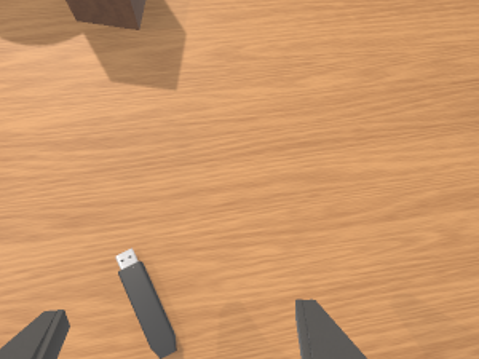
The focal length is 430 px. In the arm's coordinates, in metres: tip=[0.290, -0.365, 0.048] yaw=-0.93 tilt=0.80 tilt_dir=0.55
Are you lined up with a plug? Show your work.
Plug: at (146, 303)
Going straight down, the gripper lands at: (194, 300)
Offset right in the picture: about -0.021 m
Offset up in the picture: about 0.001 m
Picture right, in the arm's axes = (cos(yaw), sin(yaw)) = (cos(-0.93), sin(-0.93)) = (0.598, -0.802)
Picture up, in the arm's axes = (-sin(yaw), cos(yaw)) = (0.802, 0.598)
Move = offset right * picture right + offset up * picture up = -0.021 * (0.598, -0.802) + 0.001 * (0.802, 0.598) = (-0.012, 0.017) m
Goal = tip + move = (0.290, -0.365) + (-0.012, 0.017) = (0.278, -0.348) m
Length of the move = sqrt((-0.012)^2 + 0.017^2) = 0.021 m
Lined up (within 0.02 m)? 0.021 >= 0.02, so no
